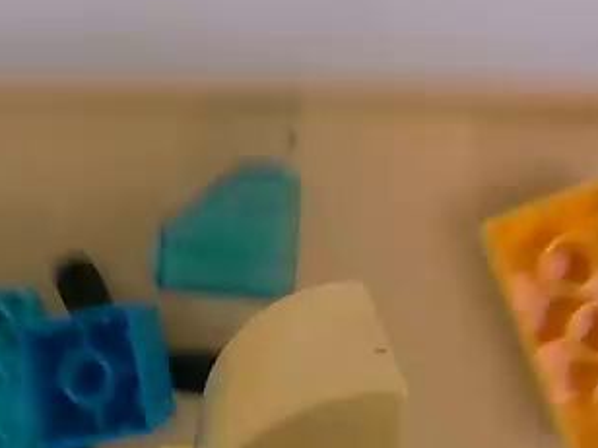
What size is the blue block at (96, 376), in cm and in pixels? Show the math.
Physical size: about 3.5 cm
Opposite edges: (31, 390), (167, 363)
Size in the image = sqrt((167 - 31)^2 + (390 - 363)^2) = 139 px
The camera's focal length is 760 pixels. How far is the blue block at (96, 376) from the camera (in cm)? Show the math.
Depth = focal length * physical size / size in the image = 760 * 3.5 / 139 = 19.1 cm
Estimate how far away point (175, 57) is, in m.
0.217
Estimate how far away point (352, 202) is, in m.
0.206
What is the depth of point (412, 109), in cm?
20.2
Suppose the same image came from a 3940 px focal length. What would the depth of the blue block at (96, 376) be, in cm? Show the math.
Depth = focal length * physical size / size in the image = 3940 * 3.5 / 139 = 99.2 cm
